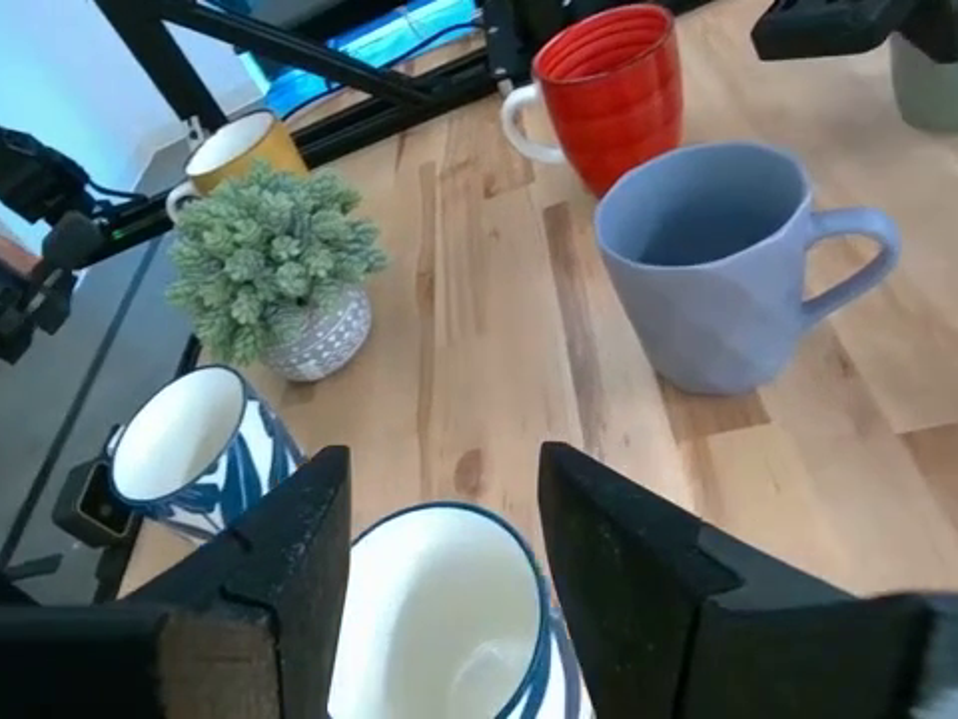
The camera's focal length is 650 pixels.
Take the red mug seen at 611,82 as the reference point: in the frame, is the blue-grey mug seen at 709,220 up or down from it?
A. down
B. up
A. down
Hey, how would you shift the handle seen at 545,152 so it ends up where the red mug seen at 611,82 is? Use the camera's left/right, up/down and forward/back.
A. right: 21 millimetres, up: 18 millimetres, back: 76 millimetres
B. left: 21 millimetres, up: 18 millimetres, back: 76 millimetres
A. right: 21 millimetres, up: 18 millimetres, back: 76 millimetres
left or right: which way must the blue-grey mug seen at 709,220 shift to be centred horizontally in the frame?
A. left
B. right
A. left
